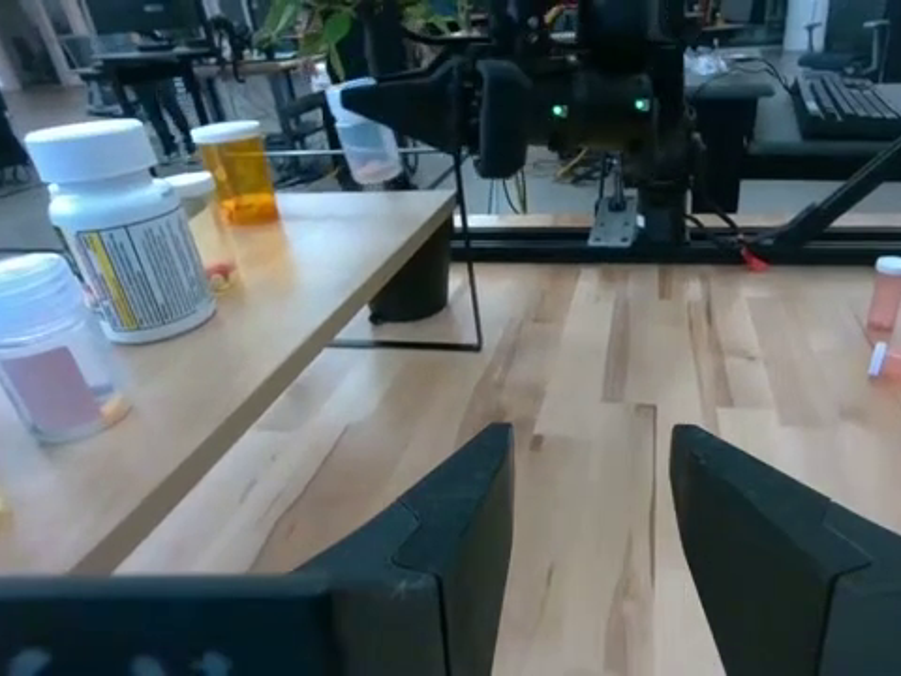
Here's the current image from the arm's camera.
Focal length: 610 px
Query: Along the hand's own axes, what displacement gets it to the white cap @ (89, 151)?
Result: 19.1 centimeters to the left; 4.6 centimeters up; 15.5 centimeters forward
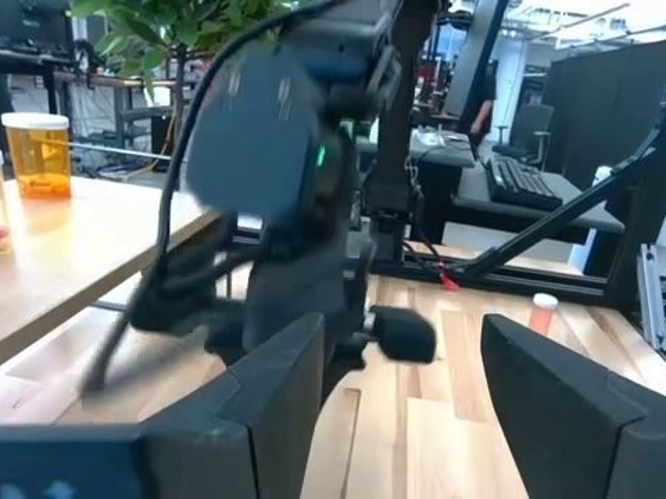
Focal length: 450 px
Query: Along the hand's own axes, what displacement gets it to the white cap @ (15, 119)?
Result: 29.2 centimeters to the left; 3.4 centimeters up; 27.7 centimeters forward
